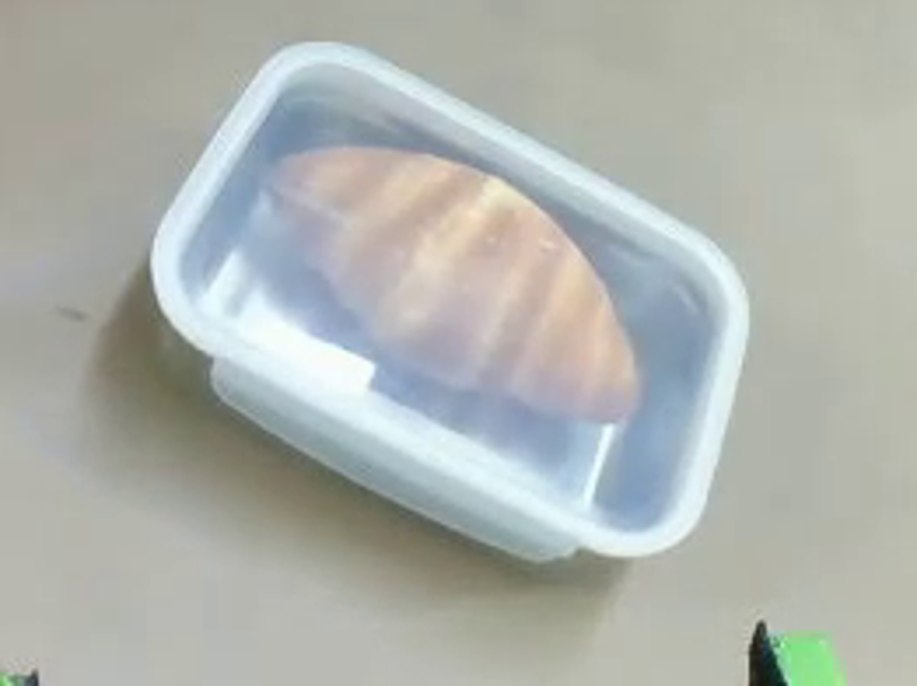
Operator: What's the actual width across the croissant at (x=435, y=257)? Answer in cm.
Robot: 7.0 centimeters.
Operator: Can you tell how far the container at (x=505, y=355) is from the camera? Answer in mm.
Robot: 423 millimeters.
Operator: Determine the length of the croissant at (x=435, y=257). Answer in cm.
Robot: 13.8 centimeters.
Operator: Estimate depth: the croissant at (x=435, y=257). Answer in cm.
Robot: 42.1 centimeters.
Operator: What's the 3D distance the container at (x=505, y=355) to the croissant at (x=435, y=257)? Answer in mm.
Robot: 40 millimeters.
